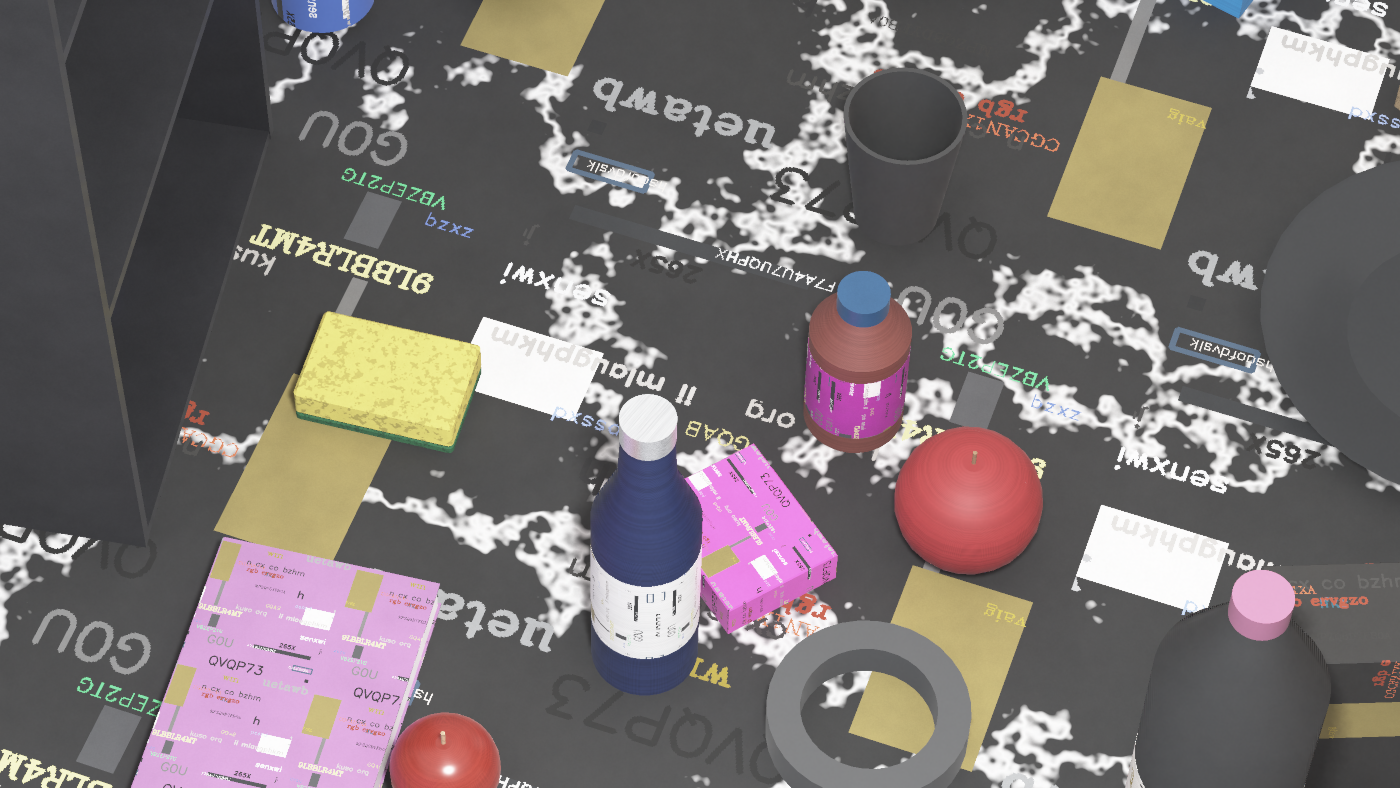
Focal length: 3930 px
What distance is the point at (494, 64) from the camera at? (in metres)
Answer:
2.44
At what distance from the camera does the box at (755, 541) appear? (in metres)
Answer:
2.22
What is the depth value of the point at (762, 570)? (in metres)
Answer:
2.21
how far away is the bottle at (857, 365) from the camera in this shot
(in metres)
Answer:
2.21
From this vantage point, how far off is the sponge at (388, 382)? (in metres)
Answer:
2.27
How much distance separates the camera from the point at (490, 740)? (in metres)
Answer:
2.12
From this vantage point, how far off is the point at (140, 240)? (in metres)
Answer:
2.35
